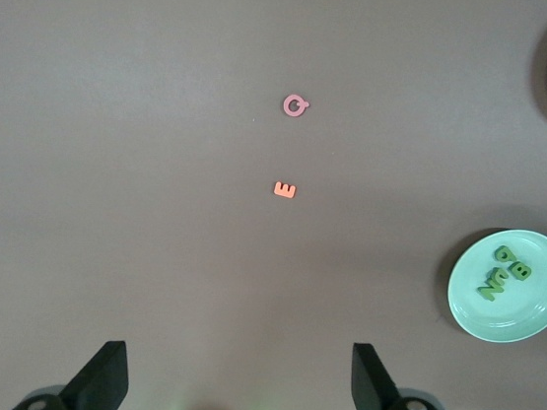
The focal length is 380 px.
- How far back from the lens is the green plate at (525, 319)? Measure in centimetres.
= 65.6
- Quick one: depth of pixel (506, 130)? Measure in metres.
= 0.608
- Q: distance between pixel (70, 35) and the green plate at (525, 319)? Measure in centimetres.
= 87.8
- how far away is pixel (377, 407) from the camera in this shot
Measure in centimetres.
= 11.5
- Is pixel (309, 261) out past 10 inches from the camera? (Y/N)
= Y.
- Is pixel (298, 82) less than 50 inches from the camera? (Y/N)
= Y.
